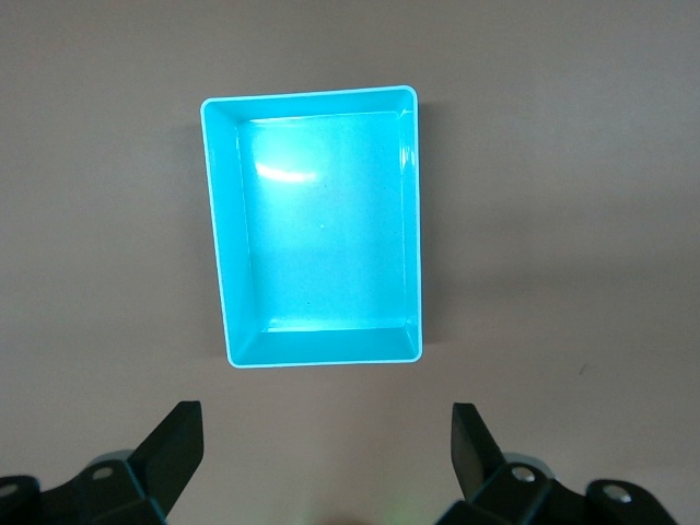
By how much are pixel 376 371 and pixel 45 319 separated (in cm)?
50.1

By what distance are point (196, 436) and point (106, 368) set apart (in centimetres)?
59.8

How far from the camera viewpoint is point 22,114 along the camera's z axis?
57.0 centimetres

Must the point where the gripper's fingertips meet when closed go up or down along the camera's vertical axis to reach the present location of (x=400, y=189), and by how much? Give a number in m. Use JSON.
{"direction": "up", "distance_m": 0.168}

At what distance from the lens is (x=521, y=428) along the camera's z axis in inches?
25.43

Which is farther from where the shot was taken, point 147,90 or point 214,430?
point 214,430

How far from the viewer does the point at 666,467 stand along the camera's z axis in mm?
654

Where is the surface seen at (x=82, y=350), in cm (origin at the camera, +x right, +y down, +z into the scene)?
(-41.0, 12.6, 63.7)

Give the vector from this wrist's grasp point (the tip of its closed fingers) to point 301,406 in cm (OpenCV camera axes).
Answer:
(-6.9, 15.0, 48.2)

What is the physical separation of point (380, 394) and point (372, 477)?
0.473ft

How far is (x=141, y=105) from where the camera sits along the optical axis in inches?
22.24

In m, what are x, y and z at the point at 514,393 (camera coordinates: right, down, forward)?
(0.242, 0.190, 0.635)

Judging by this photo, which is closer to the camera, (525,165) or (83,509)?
(83,509)

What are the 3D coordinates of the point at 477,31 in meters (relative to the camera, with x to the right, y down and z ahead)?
(0.159, -0.302, 0.538)

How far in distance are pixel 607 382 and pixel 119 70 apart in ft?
2.682

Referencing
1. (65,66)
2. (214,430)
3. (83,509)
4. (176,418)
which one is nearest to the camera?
(83,509)

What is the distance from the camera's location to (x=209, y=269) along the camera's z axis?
1.993 ft

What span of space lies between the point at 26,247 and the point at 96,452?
336mm

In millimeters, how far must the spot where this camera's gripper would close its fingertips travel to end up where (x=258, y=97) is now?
399

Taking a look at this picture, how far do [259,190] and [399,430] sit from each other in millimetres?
414

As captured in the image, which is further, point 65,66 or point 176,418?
point 65,66

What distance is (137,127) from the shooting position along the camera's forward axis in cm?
57.1

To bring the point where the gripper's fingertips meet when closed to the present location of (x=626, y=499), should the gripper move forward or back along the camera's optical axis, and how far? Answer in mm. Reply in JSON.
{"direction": "back", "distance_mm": 71}

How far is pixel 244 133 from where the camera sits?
57.0 centimetres

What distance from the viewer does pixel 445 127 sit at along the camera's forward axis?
0.562m

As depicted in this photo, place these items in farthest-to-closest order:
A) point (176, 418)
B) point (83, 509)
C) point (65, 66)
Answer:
1. point (65, 66)
2. point (176, 418)
3. point (83, 509)

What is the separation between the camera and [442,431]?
65.0 cm
